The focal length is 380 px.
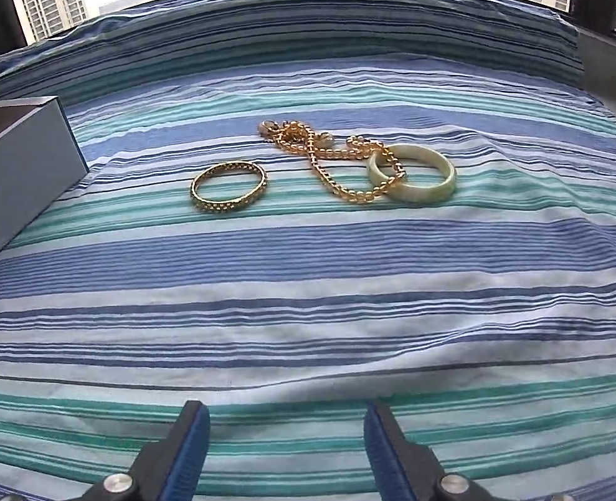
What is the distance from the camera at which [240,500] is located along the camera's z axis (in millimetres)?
150

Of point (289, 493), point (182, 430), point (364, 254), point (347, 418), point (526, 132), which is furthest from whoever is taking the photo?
point (526, 132)

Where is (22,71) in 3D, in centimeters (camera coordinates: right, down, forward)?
(-54.8, -38.5, 54.1)

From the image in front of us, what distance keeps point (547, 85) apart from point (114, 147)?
687mm

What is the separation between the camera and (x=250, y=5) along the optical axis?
1.765ft

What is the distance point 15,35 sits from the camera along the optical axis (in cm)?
59.4

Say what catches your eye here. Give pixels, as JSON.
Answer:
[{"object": "pale green bangle", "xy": [413, 173]}, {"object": "gold chain", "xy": [335, 161]}, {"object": "gold bangle", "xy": [229, 187]}]

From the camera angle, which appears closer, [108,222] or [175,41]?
[108,222]

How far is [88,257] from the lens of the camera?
0.28 m

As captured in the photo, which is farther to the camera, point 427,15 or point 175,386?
point 427,15

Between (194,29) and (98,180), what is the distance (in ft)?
1.18

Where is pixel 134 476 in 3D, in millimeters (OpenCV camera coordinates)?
(-41, 52, 71)

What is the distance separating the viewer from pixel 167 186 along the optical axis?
33.8 cm

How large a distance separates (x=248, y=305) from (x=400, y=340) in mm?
94

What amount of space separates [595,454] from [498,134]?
345 millimetres

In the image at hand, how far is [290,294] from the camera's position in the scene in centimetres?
23.8

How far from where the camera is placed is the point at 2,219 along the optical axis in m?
0.29

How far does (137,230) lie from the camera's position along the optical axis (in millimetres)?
296
